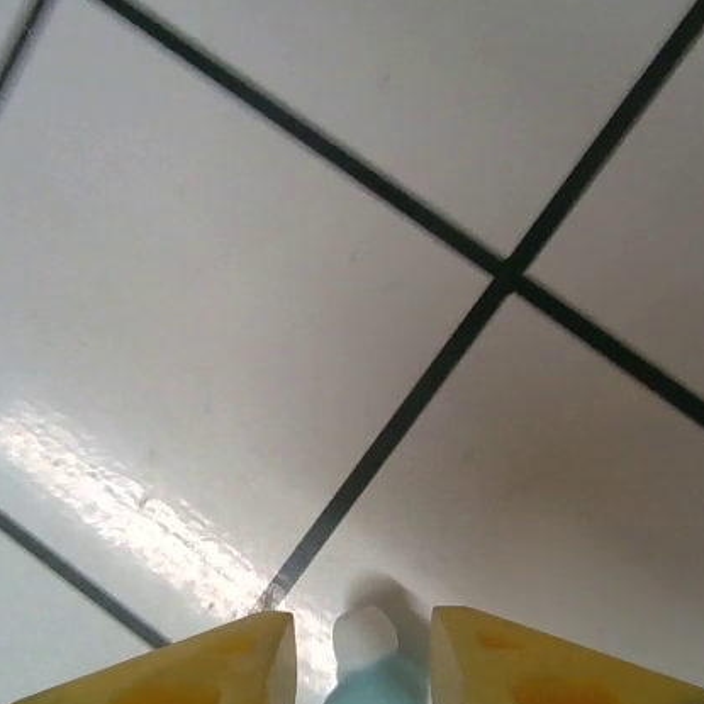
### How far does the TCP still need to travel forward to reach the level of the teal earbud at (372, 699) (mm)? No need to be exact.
14 millimetres

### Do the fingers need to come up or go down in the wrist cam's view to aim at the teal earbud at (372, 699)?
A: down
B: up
A

